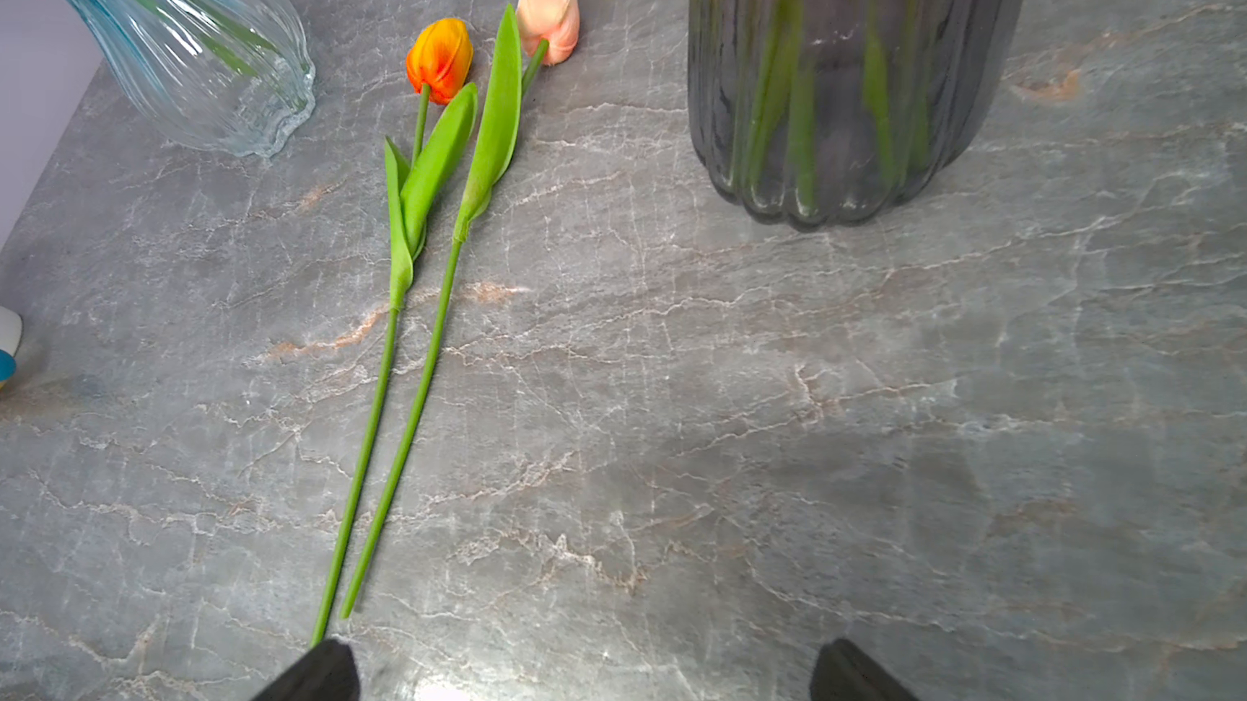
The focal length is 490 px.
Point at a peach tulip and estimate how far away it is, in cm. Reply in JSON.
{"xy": [548, 14], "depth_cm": 25.2}
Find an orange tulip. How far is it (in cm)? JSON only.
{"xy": [439, 53], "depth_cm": 27.3}
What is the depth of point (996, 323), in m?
0.17
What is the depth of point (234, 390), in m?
0.29
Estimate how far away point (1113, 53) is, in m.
0.18
